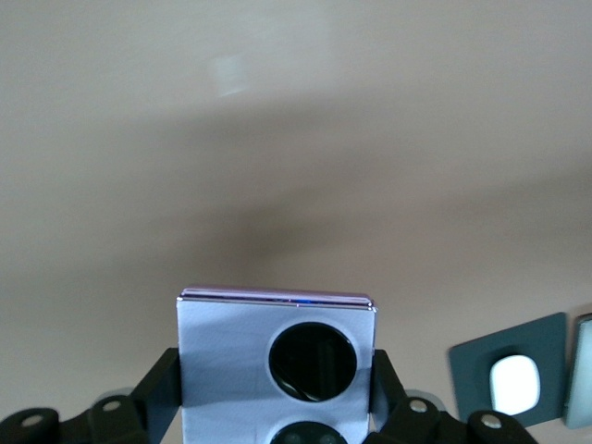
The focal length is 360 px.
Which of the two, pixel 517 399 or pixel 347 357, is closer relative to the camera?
pixel 347 357

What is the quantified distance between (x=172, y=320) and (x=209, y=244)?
10.4cm

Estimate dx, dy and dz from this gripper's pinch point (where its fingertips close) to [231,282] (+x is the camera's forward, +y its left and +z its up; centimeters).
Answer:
(22.1, 6.2, 0.2)

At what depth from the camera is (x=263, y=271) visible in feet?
1.259

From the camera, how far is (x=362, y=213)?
0.369m

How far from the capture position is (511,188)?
1.229 ft

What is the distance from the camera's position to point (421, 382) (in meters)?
0.476

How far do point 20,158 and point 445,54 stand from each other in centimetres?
38.5

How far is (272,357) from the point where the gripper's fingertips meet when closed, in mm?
33

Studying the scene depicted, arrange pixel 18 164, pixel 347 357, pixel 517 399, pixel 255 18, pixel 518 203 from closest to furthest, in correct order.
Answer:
pixel 347 357 < pixel 255 18 < pixel 18 164 < pixel 518 203 < pixel 517 399

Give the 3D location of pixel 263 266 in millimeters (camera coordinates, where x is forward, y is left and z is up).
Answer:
(381, 38, -43)

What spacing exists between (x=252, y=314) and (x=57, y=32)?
0.949ft

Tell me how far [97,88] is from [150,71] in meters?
0.047

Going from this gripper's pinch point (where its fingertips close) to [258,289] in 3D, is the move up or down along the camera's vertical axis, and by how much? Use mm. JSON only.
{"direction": "up", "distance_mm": 37}

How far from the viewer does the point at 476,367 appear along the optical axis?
18.56 inches

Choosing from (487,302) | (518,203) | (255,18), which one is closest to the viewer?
(255,18)

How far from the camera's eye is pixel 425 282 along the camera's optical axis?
1.351 ft

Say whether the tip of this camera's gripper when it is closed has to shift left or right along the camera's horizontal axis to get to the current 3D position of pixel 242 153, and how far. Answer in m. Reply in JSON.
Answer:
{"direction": "left", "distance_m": 0.041}

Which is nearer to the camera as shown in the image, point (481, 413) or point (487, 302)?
point (481, 413)

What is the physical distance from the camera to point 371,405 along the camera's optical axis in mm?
139

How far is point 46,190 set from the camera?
1.069 feet

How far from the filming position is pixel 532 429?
54.0 centimetres

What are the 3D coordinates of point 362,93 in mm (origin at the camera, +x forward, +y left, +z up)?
(321, -57, 119)

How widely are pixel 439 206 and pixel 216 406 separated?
12.20 inches

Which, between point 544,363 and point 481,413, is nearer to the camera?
point 481,413

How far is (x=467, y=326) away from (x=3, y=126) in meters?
0.526

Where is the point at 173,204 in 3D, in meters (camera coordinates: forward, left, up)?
(0.344, 0.121, 0.020)
